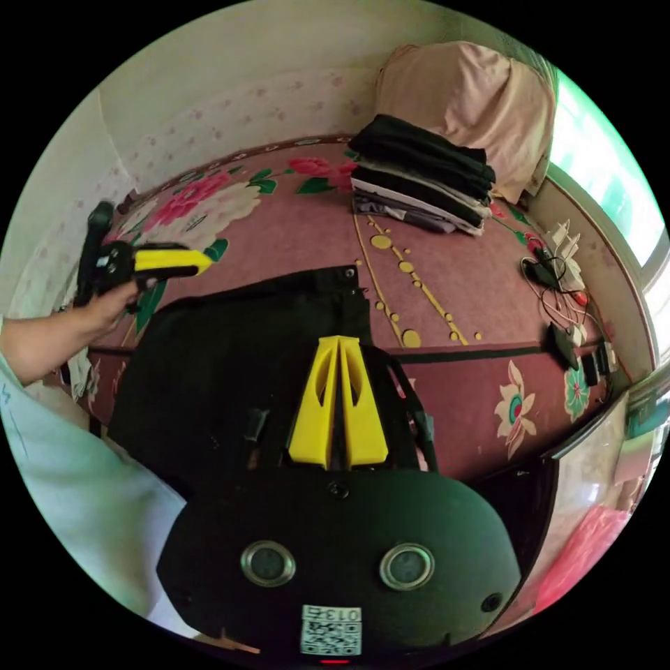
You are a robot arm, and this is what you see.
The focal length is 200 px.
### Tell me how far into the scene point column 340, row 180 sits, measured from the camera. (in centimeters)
58.7 centimeters

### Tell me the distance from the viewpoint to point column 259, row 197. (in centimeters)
56.1 centimeters

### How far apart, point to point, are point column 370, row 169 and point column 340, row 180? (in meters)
0.272 meters

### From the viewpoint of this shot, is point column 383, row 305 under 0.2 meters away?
no

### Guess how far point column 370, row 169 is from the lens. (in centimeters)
38.1 centimeters

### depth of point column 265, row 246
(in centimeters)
44.1 centimeters

